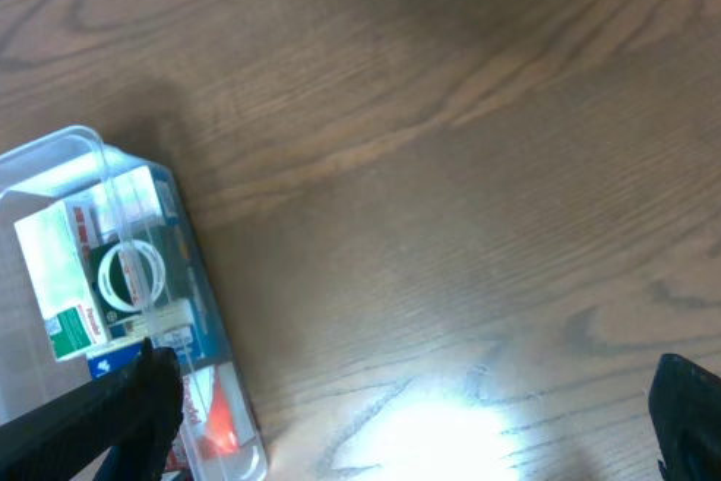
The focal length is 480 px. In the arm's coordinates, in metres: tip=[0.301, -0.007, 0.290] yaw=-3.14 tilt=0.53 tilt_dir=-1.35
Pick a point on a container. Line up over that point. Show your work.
Container: at (66, 161)
Where the gripper would land: (463, 289)
Offset right in the picture ~ -0.306 m
Offset up in the picture ~ 0.099 m
Picture right, in the arm's axes = (cos(yaw), sin(yaw)) = (cos(-3.14), sin(-3.14)) = (-1.000, -0.002)
Picture up, in the arm's axes = (-sin(yaw), cos(yaw)) = (0.002, -1.000)
Move = offset right * picture right + offset up * picture up = -0.306 * (-1.000, -0.002) + 0.099 * (0.002, -1.000) = (0.306, -0.098) m
New position = tip + move = (0.301, -0.007) + (0.306, -0.098) = (0.607, -0.105) m
Length of the move = sqrt(0.306**2 + (-0.098)**2) = 0.321 m
Lined up before moving (within 0.02 m)? 0.321 >= 0.02, so no
